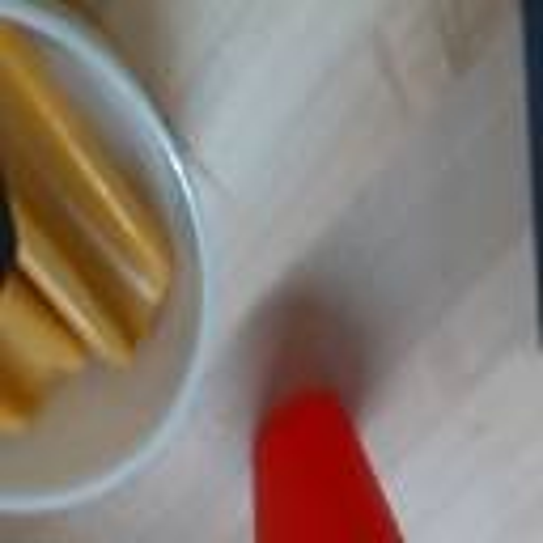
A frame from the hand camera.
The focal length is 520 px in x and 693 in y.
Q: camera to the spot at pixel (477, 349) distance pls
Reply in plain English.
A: Roughly 25.8 cm from the viewpoint.
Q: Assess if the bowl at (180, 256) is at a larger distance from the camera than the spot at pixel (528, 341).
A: No
